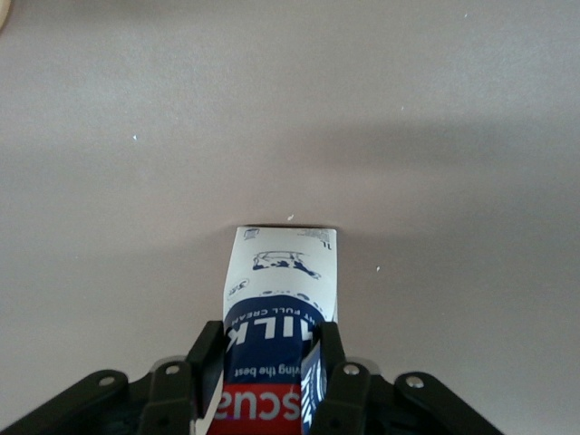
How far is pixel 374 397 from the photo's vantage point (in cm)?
10.8

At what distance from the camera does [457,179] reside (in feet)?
0.88

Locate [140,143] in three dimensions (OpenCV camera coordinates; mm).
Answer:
(-115, -58, 263)

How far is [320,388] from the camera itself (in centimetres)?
13.7

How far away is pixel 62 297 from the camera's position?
11.87 inches

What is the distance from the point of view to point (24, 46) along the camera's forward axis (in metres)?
0.24

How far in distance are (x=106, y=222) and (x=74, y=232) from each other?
0.03 metres

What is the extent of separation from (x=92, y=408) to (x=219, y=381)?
0.09 meters

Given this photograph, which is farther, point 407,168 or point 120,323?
point 120,323

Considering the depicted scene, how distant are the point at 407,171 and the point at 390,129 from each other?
0.04m

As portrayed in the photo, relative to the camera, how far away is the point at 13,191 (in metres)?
0.27

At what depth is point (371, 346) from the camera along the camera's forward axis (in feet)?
1.02

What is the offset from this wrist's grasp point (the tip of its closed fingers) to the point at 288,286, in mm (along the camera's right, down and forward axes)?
(8, -30, 7)

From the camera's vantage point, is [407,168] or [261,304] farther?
[407,168]

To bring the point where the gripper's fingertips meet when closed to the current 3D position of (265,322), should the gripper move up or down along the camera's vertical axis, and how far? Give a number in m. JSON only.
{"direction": "up", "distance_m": 0.019}

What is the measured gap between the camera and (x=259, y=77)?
0.815 ft

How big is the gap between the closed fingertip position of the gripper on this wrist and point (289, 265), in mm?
46

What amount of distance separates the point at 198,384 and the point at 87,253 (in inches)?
8.59

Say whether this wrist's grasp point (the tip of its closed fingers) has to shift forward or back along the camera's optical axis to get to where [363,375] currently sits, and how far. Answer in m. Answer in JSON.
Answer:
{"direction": "back", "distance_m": 0.051}

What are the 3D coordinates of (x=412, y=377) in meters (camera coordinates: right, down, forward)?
(0.037, 0.049, 0.109)

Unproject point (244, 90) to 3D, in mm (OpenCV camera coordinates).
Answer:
(-35, -94, 251)

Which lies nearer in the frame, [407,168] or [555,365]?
[407,168]

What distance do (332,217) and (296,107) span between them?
8.7 cm

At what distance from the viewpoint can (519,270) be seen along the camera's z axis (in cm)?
29.0

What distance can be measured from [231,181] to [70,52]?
14.3cm

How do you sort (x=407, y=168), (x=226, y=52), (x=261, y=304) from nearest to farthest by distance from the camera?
1. (x=261, y=304)
2. (x=226, y=52)
3. (x=407, y=168)

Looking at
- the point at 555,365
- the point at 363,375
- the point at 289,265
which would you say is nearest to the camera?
the point at 363,375
